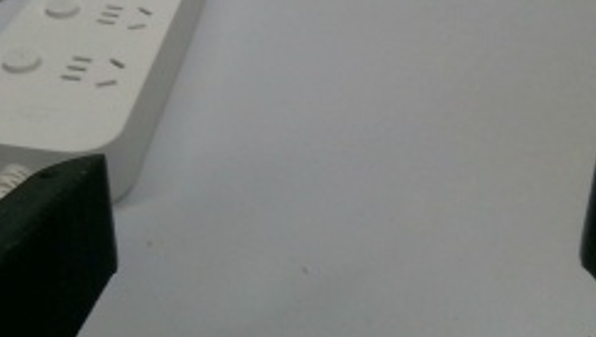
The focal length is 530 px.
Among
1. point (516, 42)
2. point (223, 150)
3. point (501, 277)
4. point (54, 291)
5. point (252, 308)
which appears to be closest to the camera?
point (54, 291)

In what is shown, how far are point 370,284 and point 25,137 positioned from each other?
0.13m

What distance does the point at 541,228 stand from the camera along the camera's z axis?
22.7 centimetres

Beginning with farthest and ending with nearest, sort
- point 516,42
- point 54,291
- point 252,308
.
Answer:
point 516,42 → point 252,308 → point 54,291

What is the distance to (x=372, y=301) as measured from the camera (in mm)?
194

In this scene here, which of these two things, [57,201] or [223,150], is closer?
[57,201]

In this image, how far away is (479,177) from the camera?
244 mm

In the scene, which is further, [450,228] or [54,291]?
[450,228]

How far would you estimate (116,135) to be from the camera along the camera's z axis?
191 millimetres

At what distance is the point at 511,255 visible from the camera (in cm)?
21.6

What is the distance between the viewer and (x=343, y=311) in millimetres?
190

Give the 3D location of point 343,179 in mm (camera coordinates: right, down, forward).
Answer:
(20, 5, 234)

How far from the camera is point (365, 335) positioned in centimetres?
18.4

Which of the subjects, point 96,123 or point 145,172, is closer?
point 96,123

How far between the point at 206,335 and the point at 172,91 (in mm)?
128

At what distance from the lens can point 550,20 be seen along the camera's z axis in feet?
1.16

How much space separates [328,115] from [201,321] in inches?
4.75

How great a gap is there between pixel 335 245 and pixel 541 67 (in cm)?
18.8

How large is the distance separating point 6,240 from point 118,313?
120 millimetres

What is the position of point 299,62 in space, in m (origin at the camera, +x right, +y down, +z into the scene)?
(0.001, -0.058, 0.288)

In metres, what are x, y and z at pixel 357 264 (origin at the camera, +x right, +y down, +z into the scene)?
(0.023, 0.037, 0.204)

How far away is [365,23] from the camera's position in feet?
1.06

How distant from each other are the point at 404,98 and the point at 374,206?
77 mm
